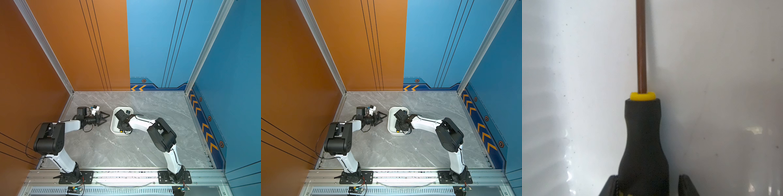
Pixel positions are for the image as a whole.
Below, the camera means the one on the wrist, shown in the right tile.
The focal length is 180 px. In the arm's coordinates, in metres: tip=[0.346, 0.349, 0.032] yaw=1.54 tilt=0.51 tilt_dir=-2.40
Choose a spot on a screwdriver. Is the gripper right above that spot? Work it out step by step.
Screwdriver: pixel (641, 127)
Spot straight below the gripper: (650, 185)
Gap right in the image ≈ -0.003 m
Gap up in the image ≈ 0.031 m
Image right, in the arm's axes = (cos(yaw), sin(yaw)) = (cos(1.54), sin(1.54)) = (0.031, 1.000)
Image up, in the arm's axes = (-sin(yaw), cos(yaw)) = (-1.000, 0.031)
Move = gap right × image right + gap up × image up = -0.003 × (0.031, 1.000) + 0.031 × (-1.000, 0.031) = (-0.031, -0.002) m
Goal = tip + move = (0.346, 0.349) + (-0.031, -0.002) = (0.315, 0.347) m
Length of the move = √((-0.031)² + (-0.002)²) = 0.031 m
Lined up (within 0.02 m)? 0.031 ≥ 0.02, so no
